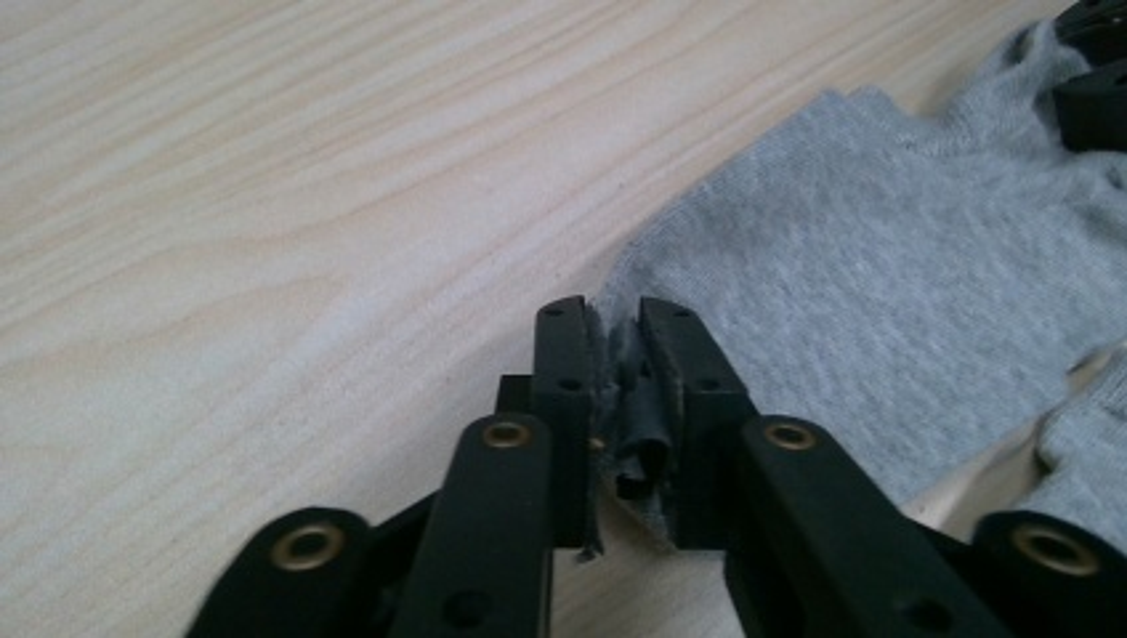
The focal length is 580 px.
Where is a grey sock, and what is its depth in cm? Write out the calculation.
Position in the image: (889, 256)
Endpoints: (792, 120), (1009, 429)
Span in the image = sqrt((1009 - 792)^2 + (429 - 120)^2) = 378 px
Real span ≈ 7.6 cm
Distance = focal length * real span / span in the image = 580 * 7.6 / 378 = 11.7 cm
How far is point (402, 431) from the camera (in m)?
0.112
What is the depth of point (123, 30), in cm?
15.0
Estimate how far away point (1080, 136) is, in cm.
13.2
